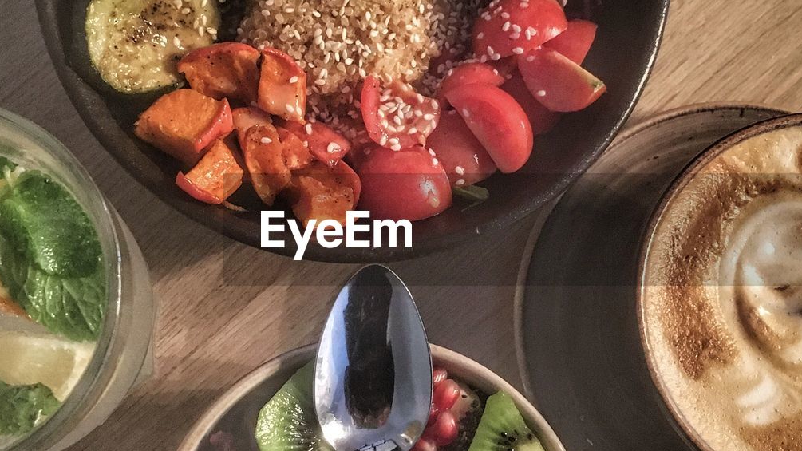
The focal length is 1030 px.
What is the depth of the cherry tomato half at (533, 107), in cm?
32.7
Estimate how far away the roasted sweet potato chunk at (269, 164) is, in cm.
31.1
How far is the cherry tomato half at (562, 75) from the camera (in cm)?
31.5
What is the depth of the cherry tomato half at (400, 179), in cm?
31.5
